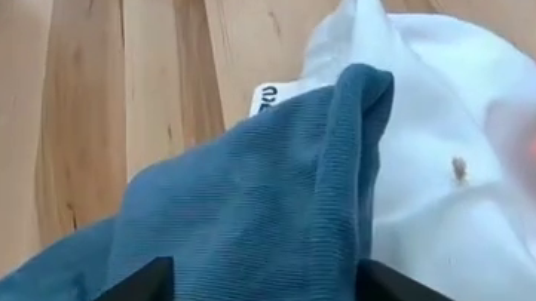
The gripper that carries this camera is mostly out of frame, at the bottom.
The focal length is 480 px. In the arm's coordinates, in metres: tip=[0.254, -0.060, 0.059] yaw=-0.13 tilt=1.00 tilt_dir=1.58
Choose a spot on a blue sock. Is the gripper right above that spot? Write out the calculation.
Blue sock: at (250, 255)
Going straight down, the gripper lands at: (268, 289)
Gap right in the image ≈ -0.001 m
Gap up in the image ≈ 0.003 m
Image right, in the arm's axes = (cos(yaw), sin(yaw)) = (cos(-0.13), sin(-0.13)) = (0.992, -0.130)
Image up, in the arm's axes = (-sin(yaw), cos(yaw)) = (0.130, 0.992)
Move = gap right * image right + gap up * image up = -0.001 * (0.992, -0.130) + 0.003 * (0.130, 0.992) = (-0.001, 0.003) m
New position = tip + move = (0.254, -0.060) + (-0.001, 0.003) = (0.253, -0.057) m
Distance to move = sqrt((-0.001)^2 + 0.003^2) = 0.003 m
Lined up (within 0.02 m)? 0.003 < 0.02, so yes
